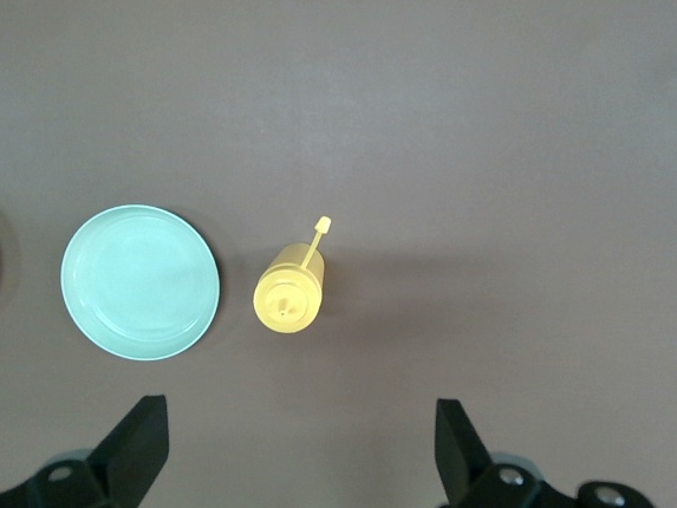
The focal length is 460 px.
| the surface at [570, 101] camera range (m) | 0.549 |
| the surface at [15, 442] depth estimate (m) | 0.629 |
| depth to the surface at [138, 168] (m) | 0.566 |
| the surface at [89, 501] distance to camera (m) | 0.098 |
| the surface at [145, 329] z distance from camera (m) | 0.593 |
